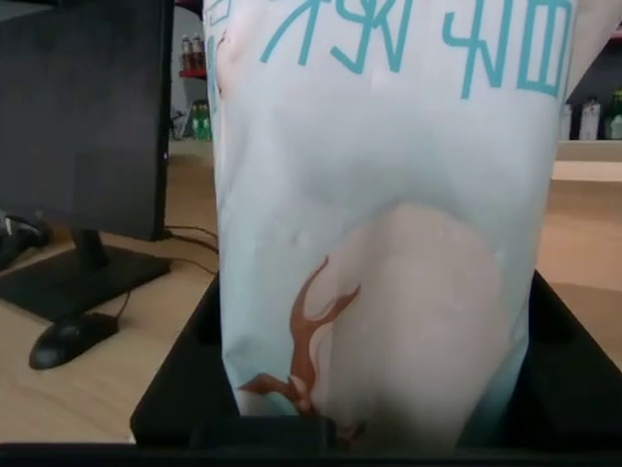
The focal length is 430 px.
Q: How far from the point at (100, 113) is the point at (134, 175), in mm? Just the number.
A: 85
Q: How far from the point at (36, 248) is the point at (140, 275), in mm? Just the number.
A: 308
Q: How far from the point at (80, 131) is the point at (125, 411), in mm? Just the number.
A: 313
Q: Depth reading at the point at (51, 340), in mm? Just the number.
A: 496
